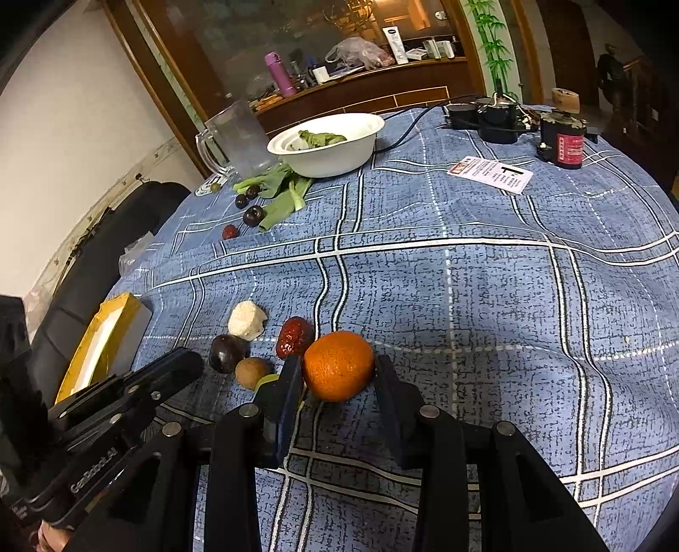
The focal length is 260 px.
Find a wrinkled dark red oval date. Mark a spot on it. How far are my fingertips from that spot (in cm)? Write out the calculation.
Where the fingertips would meet: at (337, 364), depth: about 12.9 cm
Wrinkled dark red oval date: at (296, 336), depth: about 15.5 cm
Forward = object depth - fingertip depth = 15.5 - 12.9 = 2.6 cm
Right of the fingertips: about -2.5 cm
Down from the fingertips: about -1.0 cm
Total distance = sqrt(forward^2 + right^2 + down^2) = sqrt(2.6^2 + (-2.5)^2 + (-1.0)^2) = 3.7 cm
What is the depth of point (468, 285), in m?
0.14
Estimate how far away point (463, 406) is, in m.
0.11
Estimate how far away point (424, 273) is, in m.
0.15
